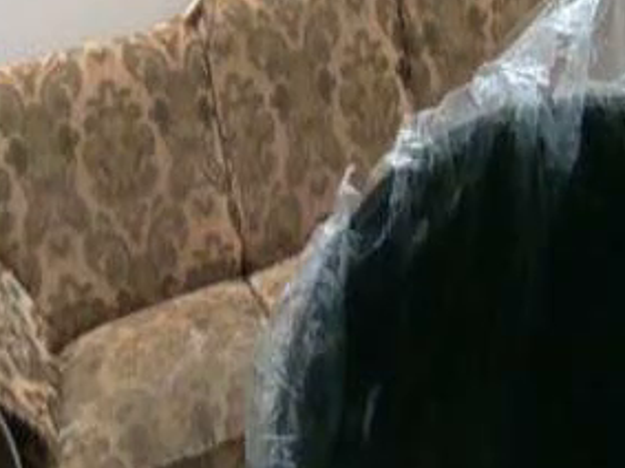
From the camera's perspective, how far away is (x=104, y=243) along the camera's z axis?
1.724 m

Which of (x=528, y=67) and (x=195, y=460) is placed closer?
(x=528, y=67)

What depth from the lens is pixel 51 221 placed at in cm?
169.3

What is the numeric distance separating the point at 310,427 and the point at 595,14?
148mm

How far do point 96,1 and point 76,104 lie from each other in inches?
14.47

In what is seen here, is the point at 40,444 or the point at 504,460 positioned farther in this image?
the point at 40,444

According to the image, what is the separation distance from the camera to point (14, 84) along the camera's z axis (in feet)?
5.514

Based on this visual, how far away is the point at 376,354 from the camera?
24.8 centimetres

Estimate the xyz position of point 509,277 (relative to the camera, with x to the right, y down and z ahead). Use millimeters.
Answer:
(68, 12, 264)

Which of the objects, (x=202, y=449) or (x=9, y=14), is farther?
(x=9, y=14)

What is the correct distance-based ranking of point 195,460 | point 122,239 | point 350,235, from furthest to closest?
point 122,239, point 195,460, point 350,235

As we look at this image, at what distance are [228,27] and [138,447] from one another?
0.922 meters

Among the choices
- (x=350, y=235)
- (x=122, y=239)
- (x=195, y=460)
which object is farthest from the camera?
(x=122, y=239)

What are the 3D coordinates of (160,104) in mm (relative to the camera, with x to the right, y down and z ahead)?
(-389, -245, 1781)

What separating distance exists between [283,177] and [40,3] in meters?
0.783

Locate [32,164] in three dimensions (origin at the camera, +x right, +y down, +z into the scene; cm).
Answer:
(-68.7, -12.8, 168.4)

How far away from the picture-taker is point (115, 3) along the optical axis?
2.001 metres

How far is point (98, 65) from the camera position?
174.6 centimetres

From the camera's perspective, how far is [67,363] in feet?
5.200

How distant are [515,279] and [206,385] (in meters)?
1.118

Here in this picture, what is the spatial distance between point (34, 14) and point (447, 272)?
1.929 m

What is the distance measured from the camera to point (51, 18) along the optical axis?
1.950 metres

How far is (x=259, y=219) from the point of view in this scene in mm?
1837
